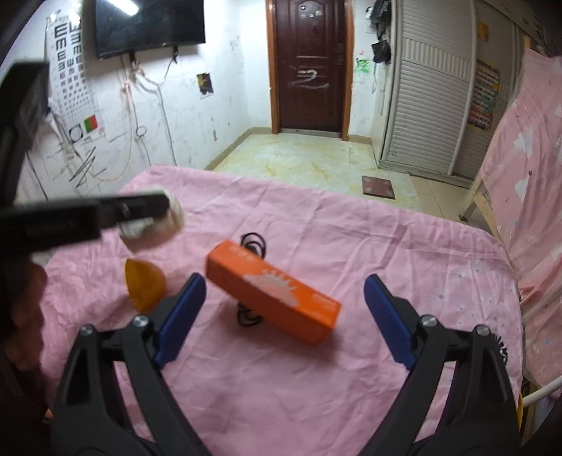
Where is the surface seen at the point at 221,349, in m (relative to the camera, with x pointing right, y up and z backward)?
(-0.045, -0.091, -0.129)

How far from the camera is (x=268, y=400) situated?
10.2 centimetres

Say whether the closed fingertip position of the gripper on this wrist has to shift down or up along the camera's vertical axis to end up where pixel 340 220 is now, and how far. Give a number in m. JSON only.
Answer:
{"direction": "up", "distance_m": 0.037}

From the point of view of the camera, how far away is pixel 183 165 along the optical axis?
4.817 feet

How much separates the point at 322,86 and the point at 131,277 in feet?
8.360

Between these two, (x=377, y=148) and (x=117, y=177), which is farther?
(x=377, y=148)

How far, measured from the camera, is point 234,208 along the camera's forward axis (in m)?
0.242

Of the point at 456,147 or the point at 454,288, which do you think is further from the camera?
the point at 456,147

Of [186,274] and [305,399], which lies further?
[186,274]

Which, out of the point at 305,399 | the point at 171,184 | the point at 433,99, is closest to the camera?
the point at 305,399

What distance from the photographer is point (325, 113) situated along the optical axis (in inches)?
89.62

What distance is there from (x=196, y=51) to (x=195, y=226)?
175.3 cm

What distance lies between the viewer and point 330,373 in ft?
0.378

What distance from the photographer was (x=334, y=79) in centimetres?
198.8

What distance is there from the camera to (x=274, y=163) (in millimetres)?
1935

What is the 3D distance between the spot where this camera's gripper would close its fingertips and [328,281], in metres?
0.055

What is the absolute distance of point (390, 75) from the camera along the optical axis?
4.202ft

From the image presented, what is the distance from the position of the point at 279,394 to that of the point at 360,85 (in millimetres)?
2485

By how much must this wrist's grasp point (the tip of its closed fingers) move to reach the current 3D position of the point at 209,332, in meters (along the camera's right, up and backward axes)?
(-0.057, -0.046, -0.009)

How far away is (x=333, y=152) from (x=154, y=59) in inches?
71.33

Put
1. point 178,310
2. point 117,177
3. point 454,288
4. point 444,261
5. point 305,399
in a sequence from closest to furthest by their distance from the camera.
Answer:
point 178,310
point 305,399
point 454,288
point 444,261
point 117,177

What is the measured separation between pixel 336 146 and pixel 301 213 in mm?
2180

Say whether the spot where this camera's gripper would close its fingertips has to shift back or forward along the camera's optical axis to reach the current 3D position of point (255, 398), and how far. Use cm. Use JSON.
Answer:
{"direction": "back", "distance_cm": 2.6}

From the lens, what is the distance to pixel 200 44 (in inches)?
44.45

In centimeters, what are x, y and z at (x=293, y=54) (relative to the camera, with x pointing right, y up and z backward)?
(10.0, 184.9, -186.8)

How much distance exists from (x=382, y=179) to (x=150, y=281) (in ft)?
6.145

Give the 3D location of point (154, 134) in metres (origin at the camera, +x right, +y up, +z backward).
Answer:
(-0.813, 0.540, -1.097)
